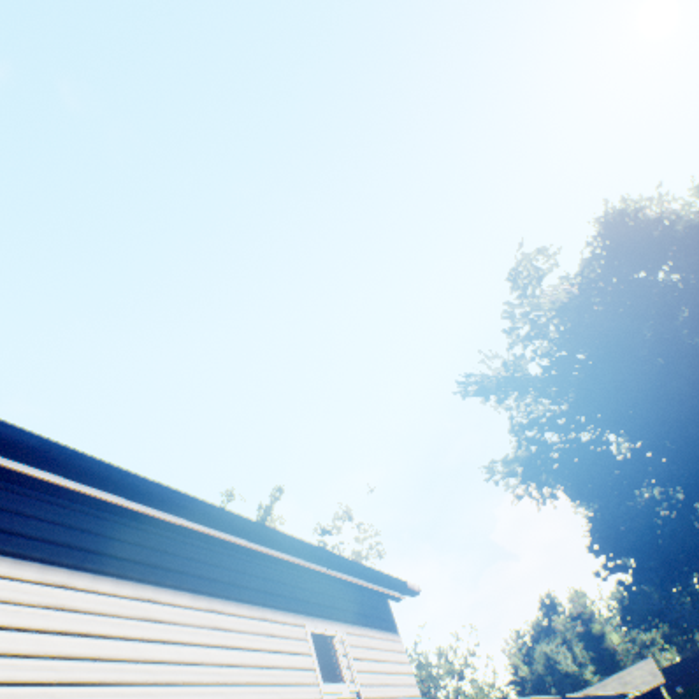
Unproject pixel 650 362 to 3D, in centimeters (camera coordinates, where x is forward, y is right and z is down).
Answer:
(2695, 1537, 71)

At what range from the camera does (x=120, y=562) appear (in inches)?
193

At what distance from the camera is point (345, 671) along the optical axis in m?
7.24

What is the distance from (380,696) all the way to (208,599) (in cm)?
343

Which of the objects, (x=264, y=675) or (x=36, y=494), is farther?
(x=264, y=675)

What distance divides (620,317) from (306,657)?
1149 inches

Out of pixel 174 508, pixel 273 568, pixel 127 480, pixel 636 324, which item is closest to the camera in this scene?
pixel 127 480

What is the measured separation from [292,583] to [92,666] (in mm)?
3254

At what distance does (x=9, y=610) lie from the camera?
12.7ft

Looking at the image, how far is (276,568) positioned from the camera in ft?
22.9

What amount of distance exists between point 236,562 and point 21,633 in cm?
268

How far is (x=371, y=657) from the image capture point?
784 centimetres

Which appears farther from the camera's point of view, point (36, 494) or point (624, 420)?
point (624, 420)

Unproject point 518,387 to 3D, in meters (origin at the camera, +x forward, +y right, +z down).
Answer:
(33.77, 10.66, 2.41)

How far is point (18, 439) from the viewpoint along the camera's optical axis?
4159mm

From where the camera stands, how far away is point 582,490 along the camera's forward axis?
107ft

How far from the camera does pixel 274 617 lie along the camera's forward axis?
637cm

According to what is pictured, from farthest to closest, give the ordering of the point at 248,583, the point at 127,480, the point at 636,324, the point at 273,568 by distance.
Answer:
the point at 636,324
the point at 273,568
the point at 248,583
the point at 127,480

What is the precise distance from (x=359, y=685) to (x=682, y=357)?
85.8ft

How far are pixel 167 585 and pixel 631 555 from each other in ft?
99.7

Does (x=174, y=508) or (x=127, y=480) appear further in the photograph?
(x=174, y=508)

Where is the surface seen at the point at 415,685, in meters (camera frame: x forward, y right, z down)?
(8.59, 1.08, 5.30)

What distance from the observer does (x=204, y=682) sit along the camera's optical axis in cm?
493
